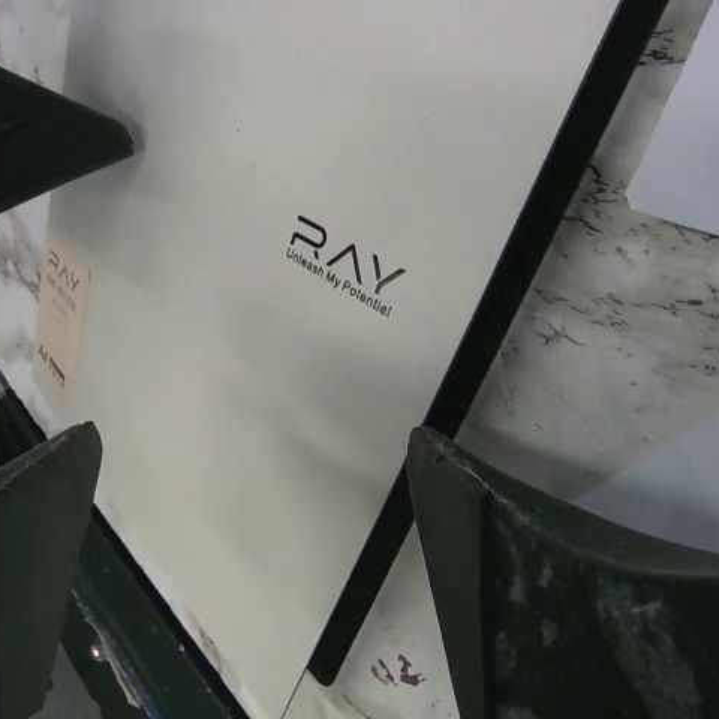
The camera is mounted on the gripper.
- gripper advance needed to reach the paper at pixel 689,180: 1.9 centimeters
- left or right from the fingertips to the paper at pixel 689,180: right
